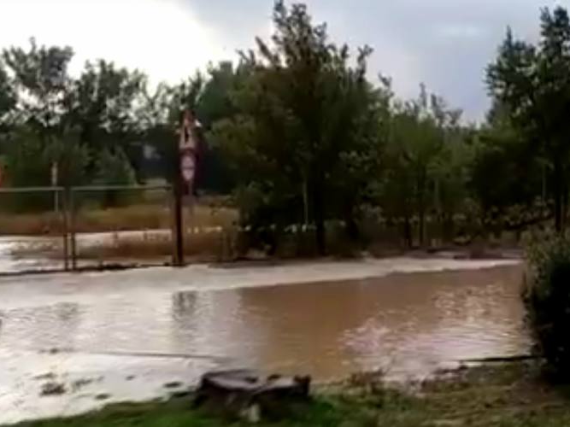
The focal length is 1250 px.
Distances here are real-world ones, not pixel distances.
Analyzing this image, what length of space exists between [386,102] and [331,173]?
7.78ft

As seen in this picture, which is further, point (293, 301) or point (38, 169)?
point (38, 169)

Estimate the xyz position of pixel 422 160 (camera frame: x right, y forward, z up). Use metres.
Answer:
(2.91, 26.41, 1.13)

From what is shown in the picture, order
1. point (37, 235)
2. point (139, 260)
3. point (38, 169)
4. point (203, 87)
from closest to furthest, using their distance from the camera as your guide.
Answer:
point (139, 260) → point (37, 235) → point (38, 169) → point (203, 87)

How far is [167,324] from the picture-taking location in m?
13.7

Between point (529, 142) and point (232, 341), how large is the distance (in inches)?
611

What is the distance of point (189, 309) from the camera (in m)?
15.2

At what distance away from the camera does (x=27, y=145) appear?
1855 inches

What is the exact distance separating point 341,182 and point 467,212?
4.18 metres

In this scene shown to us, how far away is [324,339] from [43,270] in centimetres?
1088

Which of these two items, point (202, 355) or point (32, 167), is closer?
point (202, 355)

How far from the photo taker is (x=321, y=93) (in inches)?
950

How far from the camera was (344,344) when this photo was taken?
1162 centimetres

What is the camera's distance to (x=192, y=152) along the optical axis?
77.6 ft

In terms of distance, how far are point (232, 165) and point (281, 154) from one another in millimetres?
1186

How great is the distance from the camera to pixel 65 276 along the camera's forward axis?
68.0 ft

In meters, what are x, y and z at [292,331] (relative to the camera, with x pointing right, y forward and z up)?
(0.08, 12.71, -1.20)

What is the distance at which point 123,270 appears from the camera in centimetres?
2169

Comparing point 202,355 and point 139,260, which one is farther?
point 139,260

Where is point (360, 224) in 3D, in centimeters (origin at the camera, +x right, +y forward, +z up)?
(154, 2560, -22)

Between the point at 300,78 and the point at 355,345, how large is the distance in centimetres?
1334

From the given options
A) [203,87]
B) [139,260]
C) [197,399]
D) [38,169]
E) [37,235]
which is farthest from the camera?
[203,87]

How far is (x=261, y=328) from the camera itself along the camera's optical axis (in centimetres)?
1309
